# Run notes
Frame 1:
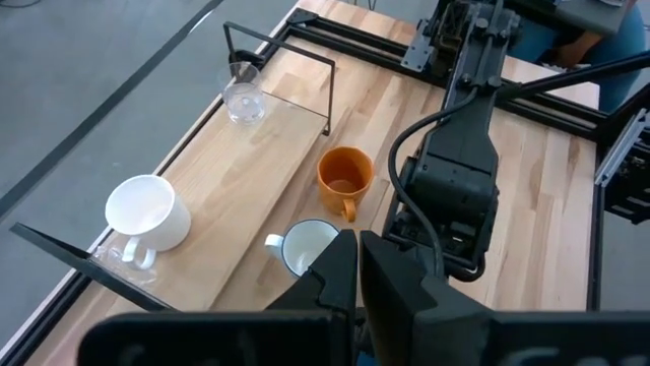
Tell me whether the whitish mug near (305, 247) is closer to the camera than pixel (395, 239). nope
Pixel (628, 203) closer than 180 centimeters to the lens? yep
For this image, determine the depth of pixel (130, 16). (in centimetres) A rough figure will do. around 210 centimeters
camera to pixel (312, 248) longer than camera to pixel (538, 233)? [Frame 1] nope
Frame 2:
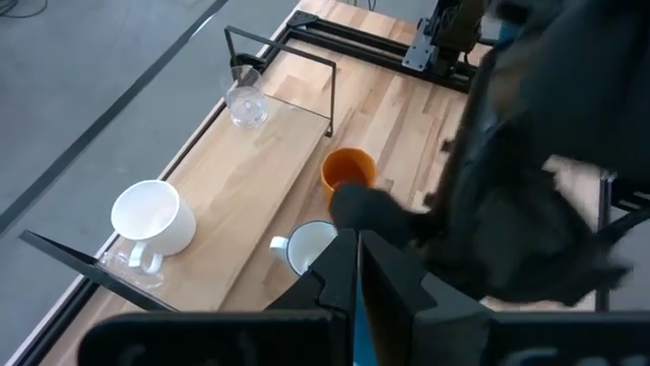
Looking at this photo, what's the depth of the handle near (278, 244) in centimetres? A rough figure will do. around 45 centimeters
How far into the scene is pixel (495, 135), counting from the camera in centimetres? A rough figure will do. around 18 centimeters
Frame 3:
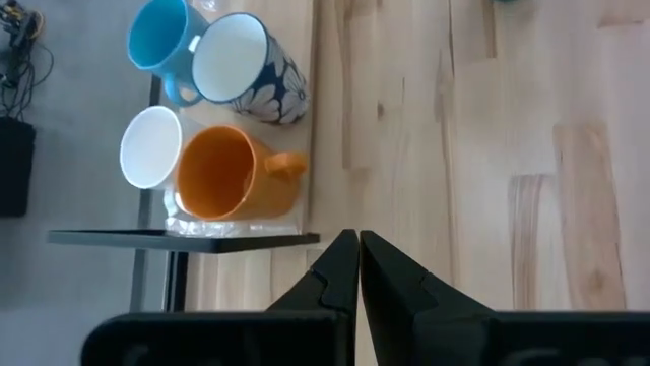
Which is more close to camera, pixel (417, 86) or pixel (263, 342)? pixel (263, 342)
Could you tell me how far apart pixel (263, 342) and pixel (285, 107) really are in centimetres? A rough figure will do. around 31 centimeters
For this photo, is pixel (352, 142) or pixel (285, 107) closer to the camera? pixel (285, 107)
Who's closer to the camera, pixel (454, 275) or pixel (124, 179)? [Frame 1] pixel (454, 275)
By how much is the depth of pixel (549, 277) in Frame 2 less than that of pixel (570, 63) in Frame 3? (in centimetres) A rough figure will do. 16 centimeters
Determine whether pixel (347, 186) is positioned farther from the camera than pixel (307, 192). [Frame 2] nope
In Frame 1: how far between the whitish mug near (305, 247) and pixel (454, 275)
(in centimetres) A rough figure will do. around 23 centimeters
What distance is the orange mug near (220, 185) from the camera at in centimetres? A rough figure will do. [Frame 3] around 34 centimeters
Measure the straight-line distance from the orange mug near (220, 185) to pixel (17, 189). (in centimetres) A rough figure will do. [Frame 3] around 255 centimeters
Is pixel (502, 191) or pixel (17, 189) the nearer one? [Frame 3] pixel (502, 191)
